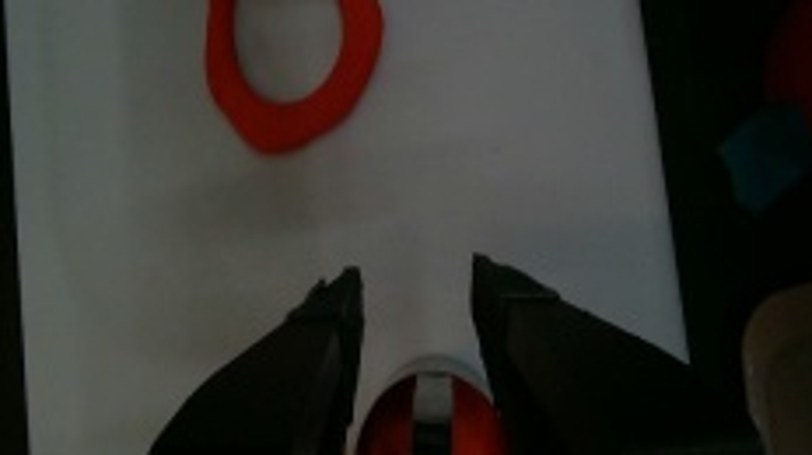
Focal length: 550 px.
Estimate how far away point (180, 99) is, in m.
0.215
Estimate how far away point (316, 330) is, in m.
0.107
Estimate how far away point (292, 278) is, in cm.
20.5
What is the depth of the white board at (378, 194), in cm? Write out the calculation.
Actual size ≈ 24.7 cm
Opposite edges: (20, 214), (660, 179)
Apparent size = √((660 - 20)² + (214 - 179)²) = 641 px
Depth = focal length × actual size / apparent size = 550 × 24.7 / 641 = 21.2 cm
